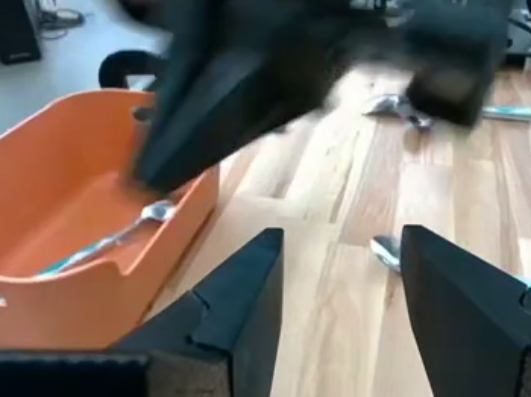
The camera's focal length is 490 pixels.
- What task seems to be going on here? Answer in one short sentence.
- The robot seems to be gathering spoons from the table into a bin.
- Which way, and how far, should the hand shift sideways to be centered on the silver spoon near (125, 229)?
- Probably 14.5 centimeters to the left.
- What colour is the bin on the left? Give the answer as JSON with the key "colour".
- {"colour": "orange"}
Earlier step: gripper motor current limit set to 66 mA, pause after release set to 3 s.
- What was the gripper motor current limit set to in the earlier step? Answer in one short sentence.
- The gripper motor current limit was set to 66 mA.
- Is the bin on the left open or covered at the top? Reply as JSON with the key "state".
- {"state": "open"}
